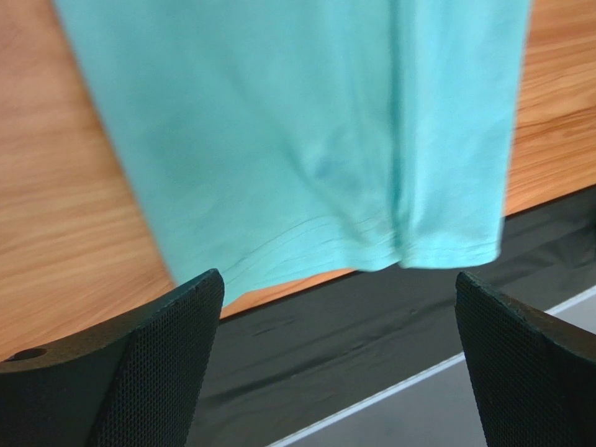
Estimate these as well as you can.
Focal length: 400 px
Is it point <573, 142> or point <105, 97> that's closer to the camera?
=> point <105, 97>
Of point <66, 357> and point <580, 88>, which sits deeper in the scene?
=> point <580, 88>
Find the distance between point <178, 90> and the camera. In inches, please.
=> 7.3
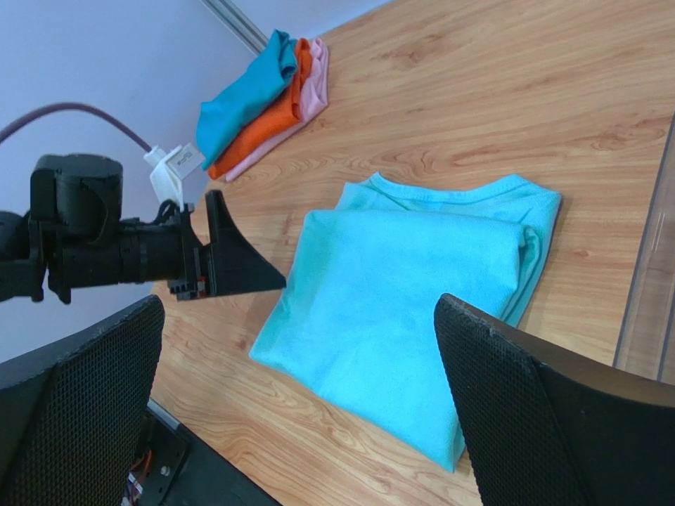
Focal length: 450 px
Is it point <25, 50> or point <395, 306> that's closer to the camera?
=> point <395, 306>
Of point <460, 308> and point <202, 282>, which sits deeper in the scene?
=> point <202, 282>
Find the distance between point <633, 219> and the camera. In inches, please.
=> 12.8
